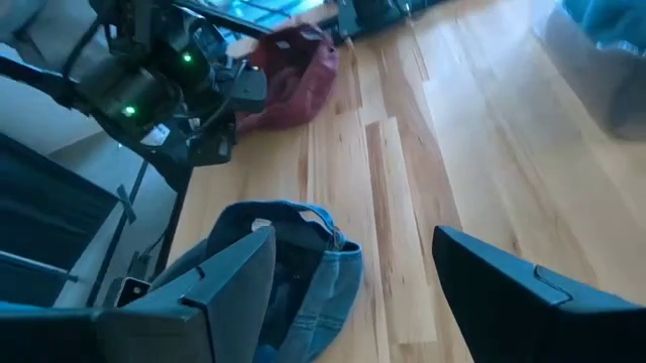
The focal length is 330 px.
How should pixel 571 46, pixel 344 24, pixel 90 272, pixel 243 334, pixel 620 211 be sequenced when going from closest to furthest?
pixel 243 334 < pixel 620 211 < pixel 571 46 < pixel 344 24 < pixel 90 272

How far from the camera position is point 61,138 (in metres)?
2.724

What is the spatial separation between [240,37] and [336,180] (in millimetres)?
531

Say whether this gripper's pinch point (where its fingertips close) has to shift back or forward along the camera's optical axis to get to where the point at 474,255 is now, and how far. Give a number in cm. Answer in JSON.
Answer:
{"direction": "back", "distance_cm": 2.8}

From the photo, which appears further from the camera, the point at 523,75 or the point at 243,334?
the point at 523,75

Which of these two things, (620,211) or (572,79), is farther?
(572,79)

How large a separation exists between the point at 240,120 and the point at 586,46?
44.3cm

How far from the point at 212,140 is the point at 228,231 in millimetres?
127

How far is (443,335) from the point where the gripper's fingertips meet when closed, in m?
0.226

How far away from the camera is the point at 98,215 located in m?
2.140

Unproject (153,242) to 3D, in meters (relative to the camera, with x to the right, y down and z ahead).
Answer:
(-1.000, 0.342, 1.870)

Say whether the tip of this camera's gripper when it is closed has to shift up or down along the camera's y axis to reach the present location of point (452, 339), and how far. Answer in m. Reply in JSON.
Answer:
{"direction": "down", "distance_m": 0.115}

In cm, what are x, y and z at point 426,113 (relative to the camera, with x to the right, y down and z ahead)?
(12.8, -9.0, 42.5)

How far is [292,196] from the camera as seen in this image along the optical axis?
1.458ft

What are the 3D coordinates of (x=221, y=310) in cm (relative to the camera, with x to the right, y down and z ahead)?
(-2.1, 2.5, 6.4)

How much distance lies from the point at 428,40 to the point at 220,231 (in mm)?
411

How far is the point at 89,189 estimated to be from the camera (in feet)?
6.836

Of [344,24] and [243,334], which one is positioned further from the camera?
[344,24]

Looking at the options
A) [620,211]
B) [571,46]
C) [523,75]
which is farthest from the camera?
[523,75]

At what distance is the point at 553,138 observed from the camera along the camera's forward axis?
336mm

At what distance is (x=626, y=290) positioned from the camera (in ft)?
0.813

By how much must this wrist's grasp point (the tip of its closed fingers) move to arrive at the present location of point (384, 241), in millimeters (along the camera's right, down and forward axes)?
(50, 45, 244)

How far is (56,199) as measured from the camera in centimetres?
194.1

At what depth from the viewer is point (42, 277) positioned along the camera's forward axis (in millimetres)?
1916

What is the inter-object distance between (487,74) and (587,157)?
0.540ft

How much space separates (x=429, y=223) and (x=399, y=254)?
0.046 meters

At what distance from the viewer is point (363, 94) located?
19.57 inches
